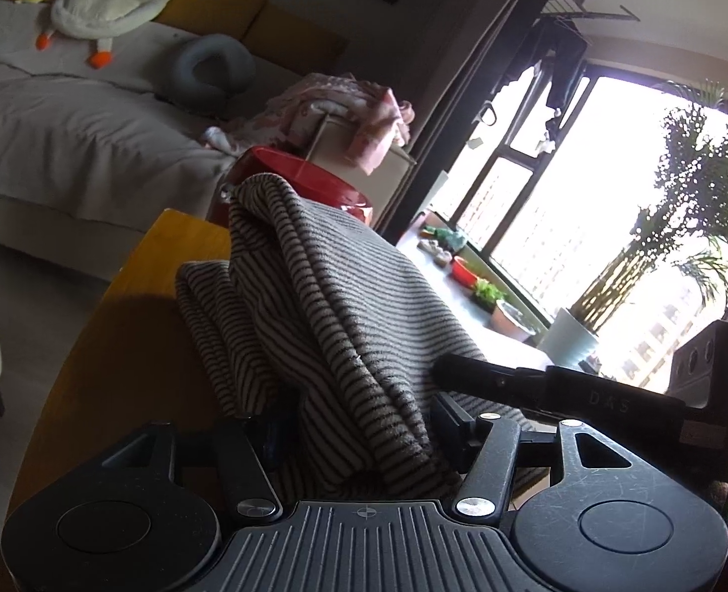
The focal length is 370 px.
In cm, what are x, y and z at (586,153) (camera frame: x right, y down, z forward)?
(175.0, -114.8, 241.3)

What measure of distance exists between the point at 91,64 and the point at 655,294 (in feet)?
9.67

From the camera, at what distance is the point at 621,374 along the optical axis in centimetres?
179.3

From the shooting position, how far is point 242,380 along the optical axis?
0.15 meters

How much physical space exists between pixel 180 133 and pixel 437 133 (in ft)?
2.42

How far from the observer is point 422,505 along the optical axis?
0.06 metres

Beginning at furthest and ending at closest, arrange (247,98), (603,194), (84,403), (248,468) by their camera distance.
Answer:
(603,194), (247,98), (84,403), (248,468)

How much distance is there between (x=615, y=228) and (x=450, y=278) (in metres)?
1.31

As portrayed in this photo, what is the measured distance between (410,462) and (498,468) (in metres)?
0.04

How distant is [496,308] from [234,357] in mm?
2412

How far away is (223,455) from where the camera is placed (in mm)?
78

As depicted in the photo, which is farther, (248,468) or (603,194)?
(603,194)

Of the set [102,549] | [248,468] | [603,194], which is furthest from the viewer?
[603,194]

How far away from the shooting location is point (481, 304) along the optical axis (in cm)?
258.7

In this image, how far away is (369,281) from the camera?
0.562 feet

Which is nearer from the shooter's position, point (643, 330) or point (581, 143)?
point (643, 330)

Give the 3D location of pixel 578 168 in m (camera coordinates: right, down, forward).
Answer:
(1.682, -1.022, 2.459)

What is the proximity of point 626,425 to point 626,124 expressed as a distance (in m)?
3.06

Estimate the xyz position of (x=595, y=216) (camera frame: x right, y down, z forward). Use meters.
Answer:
(1.668, -0.587, 2.275)

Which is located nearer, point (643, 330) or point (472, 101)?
point (472, 101)

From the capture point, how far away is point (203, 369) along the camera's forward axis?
182 mm

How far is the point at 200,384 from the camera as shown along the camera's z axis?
0.566ft

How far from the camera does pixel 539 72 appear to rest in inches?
105.57
